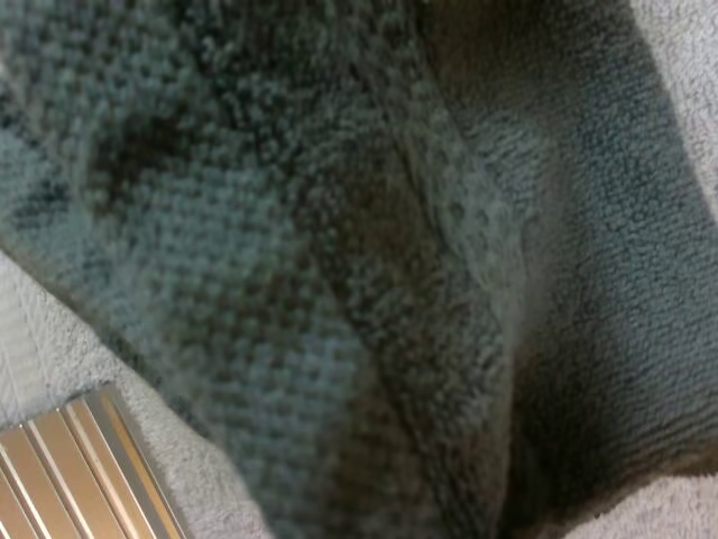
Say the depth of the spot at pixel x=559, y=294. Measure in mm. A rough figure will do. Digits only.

204

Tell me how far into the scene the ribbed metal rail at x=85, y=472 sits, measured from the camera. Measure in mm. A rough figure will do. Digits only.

264

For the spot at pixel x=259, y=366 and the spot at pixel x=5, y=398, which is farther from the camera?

spot at pixel x=5, y=398

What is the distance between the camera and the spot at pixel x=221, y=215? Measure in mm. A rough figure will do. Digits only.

105

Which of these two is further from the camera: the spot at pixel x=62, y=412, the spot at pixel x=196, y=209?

spot at pixel x=62, y=412

